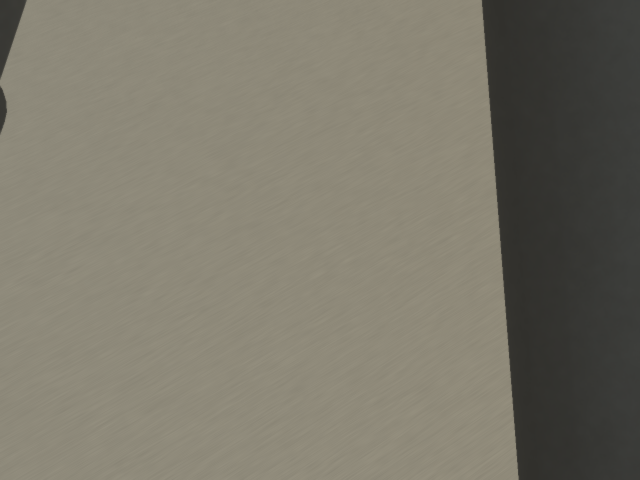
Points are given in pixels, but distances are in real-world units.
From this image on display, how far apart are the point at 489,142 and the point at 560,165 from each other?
111.1cm

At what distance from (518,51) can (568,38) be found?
0.053 ft

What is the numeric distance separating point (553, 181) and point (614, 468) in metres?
0.08

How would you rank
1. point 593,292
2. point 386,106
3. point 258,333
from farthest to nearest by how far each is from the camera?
1. point 386,106
2. point 258,333
3. point 593,292

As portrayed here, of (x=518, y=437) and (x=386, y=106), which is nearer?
(x=518, y=437)

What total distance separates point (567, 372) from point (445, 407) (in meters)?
0.72

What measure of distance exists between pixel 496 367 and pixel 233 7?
2.257 ft

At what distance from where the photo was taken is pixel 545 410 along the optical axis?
0.69 m

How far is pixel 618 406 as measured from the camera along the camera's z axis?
681 millimetres

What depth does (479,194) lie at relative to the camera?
5.527 feet

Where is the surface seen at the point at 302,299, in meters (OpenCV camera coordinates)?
(-0.011, 0.036, 1.542)

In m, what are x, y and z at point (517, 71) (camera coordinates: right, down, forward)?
(0.051, -0.044, 0.662)

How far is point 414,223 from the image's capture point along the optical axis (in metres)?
1.64

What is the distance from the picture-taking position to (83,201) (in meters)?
1.70

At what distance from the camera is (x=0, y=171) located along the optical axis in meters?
1.75

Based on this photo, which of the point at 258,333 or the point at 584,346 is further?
the point at 258,333

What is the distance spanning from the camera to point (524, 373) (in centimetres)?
69.8

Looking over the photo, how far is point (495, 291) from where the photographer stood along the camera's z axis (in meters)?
1.54

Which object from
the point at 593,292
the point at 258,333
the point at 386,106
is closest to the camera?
the point at 593,292

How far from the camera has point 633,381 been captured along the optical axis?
2.224 ft

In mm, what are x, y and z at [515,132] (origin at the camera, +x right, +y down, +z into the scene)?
(51, -28, 669)

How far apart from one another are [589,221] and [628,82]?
0.128 ft
